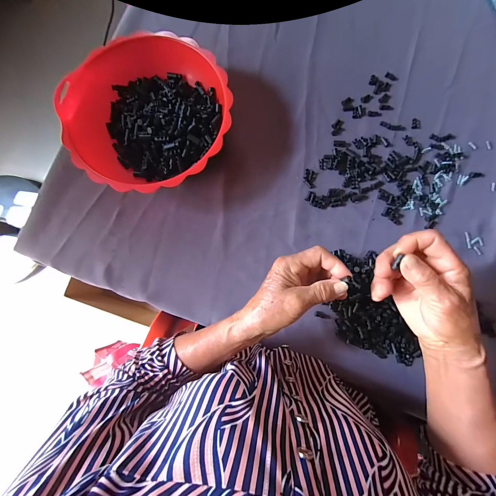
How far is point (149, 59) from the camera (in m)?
0.35
